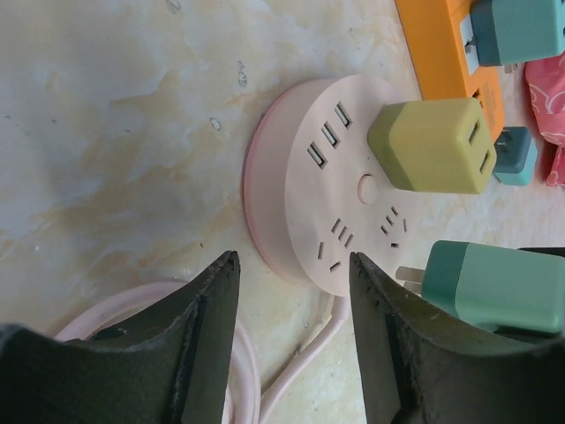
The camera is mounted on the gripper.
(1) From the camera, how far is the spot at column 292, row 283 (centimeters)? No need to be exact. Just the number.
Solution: 20
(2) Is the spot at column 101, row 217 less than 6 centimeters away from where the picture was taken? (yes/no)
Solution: no
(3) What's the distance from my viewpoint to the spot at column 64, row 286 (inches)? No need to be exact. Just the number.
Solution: 5
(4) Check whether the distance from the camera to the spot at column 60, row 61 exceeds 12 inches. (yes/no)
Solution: no
